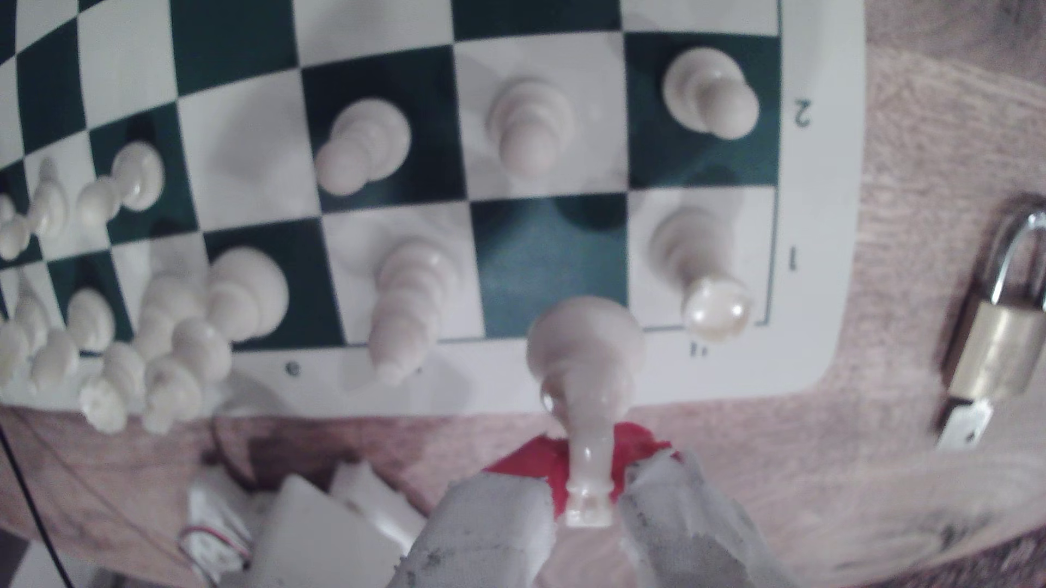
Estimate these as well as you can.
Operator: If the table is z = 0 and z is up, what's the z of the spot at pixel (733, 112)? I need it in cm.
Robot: 3.0 centimetres
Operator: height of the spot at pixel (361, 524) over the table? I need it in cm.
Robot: 2.0 centimetres
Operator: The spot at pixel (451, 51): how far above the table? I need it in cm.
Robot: 0.0 centimetres
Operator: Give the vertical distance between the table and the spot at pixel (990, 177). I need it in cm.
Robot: 0.0 centimetres
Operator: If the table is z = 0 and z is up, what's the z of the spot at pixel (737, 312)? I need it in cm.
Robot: 3.3 centimetres
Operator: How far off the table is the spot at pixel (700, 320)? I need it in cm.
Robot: 3.3 centimetres
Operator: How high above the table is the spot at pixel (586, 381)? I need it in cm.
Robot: 5.7 centimetres
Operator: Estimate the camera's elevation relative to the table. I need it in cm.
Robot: 15.0 centimetres
